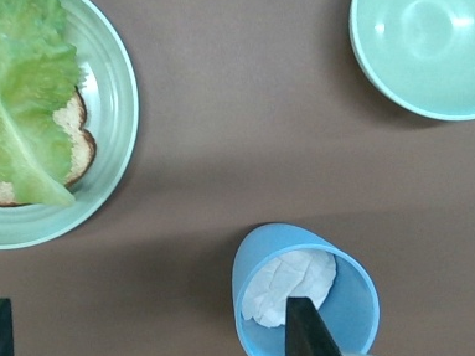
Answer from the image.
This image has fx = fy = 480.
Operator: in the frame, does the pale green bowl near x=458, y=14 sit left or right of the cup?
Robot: Right.
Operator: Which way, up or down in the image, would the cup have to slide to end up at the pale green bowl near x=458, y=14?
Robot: Up.
